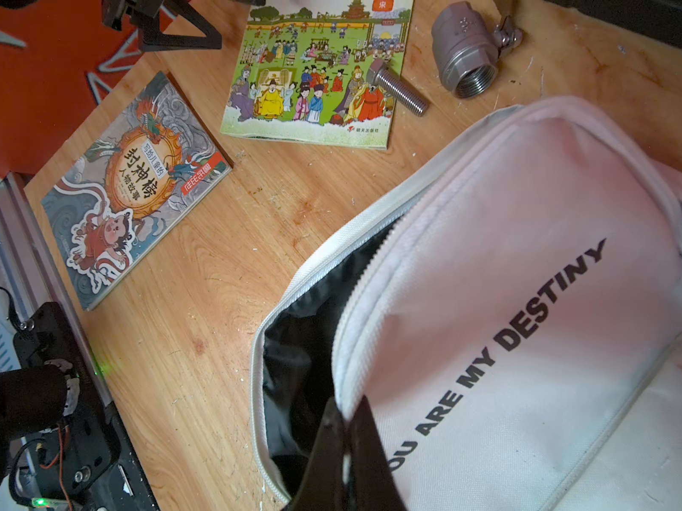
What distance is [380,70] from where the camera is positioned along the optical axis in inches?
10.52

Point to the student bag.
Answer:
(523, 248)

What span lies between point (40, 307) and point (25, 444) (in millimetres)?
142

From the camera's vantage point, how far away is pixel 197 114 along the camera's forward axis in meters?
0.35

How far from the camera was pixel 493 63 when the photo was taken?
0.22m

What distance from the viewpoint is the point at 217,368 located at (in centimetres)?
29.4

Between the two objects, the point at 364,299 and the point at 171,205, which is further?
the point at 171,205

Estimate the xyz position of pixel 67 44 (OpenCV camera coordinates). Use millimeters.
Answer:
(-352, -256, 371)

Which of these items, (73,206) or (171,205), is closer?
(171,205)

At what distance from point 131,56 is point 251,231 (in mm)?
345

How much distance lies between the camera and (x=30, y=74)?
37.0 centimetres

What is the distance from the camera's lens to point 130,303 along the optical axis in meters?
0.34

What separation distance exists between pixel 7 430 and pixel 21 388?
33 mm

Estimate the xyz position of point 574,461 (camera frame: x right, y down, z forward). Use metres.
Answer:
(0.141, 0.116, 0.172)

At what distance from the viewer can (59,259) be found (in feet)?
1.24

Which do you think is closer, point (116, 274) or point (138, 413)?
point (138, 413)

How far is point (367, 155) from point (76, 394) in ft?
1.30

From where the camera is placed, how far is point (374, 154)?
10.97 inches
